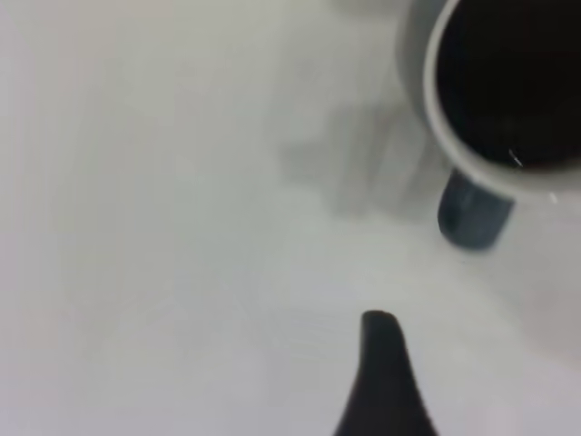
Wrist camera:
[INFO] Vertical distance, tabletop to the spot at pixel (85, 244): 0 millimeters
